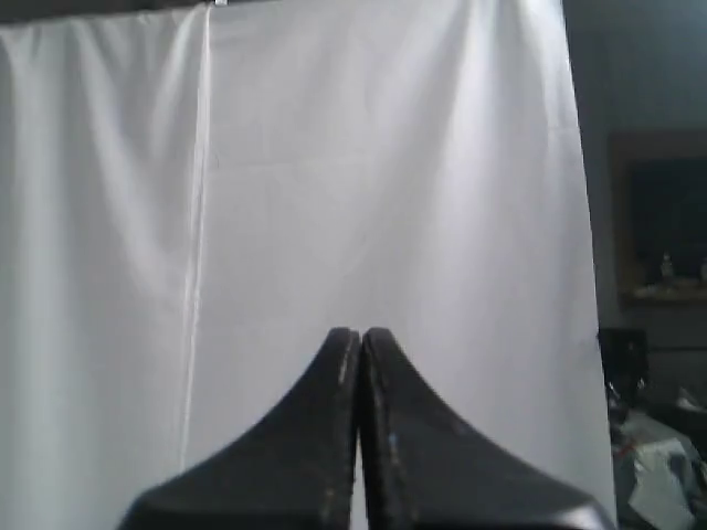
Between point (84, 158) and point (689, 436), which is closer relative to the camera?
point (84, 158)

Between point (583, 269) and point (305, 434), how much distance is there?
804 mm

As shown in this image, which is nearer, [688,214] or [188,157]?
[188,157]

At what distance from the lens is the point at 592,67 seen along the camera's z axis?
315.2 cm

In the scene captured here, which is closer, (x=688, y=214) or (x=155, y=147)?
(x=155, y=147)

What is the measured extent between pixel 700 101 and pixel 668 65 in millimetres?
268

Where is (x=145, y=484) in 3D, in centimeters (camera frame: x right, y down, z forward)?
(-31.6, 36.8, 83.6)

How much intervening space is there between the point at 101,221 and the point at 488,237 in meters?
0.594

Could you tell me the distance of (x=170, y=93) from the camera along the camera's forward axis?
2.782ft

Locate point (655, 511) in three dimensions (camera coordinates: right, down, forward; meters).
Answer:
(1.312, 1.168, 2.376)

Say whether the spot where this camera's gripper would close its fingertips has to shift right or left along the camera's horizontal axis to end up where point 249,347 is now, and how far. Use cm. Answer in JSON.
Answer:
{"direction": "left", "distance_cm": 16.1}

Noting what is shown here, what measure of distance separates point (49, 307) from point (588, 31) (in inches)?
126.62

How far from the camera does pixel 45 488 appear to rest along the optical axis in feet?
2.733

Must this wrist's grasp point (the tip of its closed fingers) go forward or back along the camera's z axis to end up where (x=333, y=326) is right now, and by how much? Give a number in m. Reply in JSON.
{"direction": "forward", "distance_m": 0.711}

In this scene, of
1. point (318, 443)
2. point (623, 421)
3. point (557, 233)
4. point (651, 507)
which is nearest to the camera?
point (318, 443)

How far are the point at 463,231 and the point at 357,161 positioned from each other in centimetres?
19.4

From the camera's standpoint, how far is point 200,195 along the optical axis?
846 mm

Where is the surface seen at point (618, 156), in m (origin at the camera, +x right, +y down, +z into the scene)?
(1.523, -0.496, 3.152)

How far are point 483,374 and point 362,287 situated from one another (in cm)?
22.1

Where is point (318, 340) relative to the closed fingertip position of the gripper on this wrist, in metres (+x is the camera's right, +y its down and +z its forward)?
(-0.054, 0.116, 0.712)

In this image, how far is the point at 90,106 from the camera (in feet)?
2.798

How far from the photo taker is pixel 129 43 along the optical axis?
2.824 ft

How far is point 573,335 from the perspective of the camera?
79.5cm

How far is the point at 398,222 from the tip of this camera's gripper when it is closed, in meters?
0.716

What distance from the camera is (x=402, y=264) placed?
32.58 inches

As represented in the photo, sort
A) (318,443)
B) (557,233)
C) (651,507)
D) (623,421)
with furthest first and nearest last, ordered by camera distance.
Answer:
(623,421)
(651,507)
(557,233)
(318,443)

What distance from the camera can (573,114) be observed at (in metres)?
0.825
